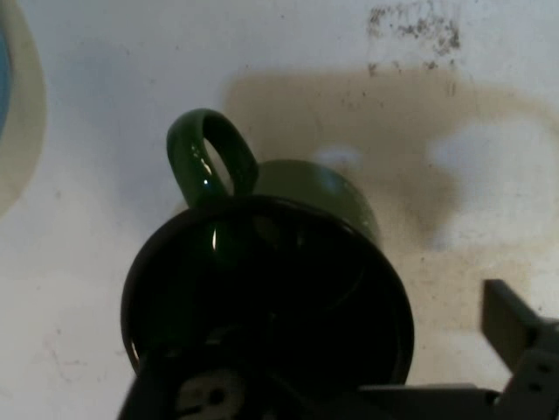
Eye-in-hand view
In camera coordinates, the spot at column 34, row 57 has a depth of 8.5 inches.
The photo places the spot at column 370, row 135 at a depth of 8.2 inches.
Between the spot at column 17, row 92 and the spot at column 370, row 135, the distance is 5.8 inches.
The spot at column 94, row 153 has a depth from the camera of 8.9 inches.
